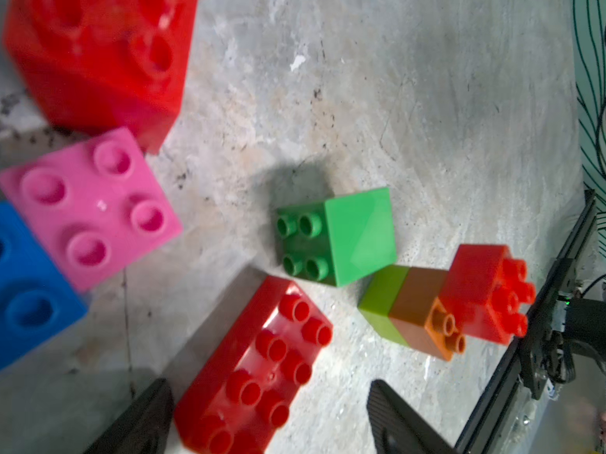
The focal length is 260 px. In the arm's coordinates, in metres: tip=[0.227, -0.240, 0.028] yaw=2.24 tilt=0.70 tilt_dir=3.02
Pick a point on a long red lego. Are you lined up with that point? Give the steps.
Long red lego: at (233, 406)
Going straight down, the gripper lands at: (264, 382)
Gap right in the image ≈ -0.012 m
Gap up in the image ≈ -0.006 m
Image right, in the arm's axes = (cos(yaw), sin(yaw)) = (cos(2.24), sin(2.24)) = (-0.620, 0.784)
Image up, in the arm's axes = (-sin(yaw), cos(yaw)) = (-0.784, -0.620)
Move = gap right * image right + gap up * image up = -0.012 * (-0.620, 0.784) + (-0.006) * (-0.784, -0.620) = (0.012, -0.006) m
Goal = tip + move = (0.227, -0.240) + (0.012, -0.006) = (0.239, -0.246) m
Length of the move = sqrt(0.012^2 + (-0.006)^2) = 0.013 m
Lined up (within 0.02 m)? 0.013 < 0.02, so yes
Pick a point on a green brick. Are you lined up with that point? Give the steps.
Green brick: at (337, 232)
Going straight down, the gripper lands at: (264, 382)
Gap right in the image ≈ 0.027 m
Gap up in the image ≈ 0.052 m
Image right, in the arm's axes = (cos(yaw), sin(yaw)) = (cos(2.24), sin(2.24)) = (-0.620, 0.784)
Image up, in the arm's axes = (-sin(yaw), cos(yaw)) = (-0.784, -0.620)
Move = gap right * image right + gap up * image up = 0.027 * (-0.620, 0.784) + 0.052 * (-0.784, -0.620) = (-0.058, -0.011) m
Goal = tip + move = (0.227, -0.240) + (-0.058, -0.011) = (0.169, -0.251) m
Length of the move = sqrt((-0.058)^2 + (-0.011)^2) = 0.059 m
Lined up (within 0.02 m)? 0.059 >= 0.02, so no
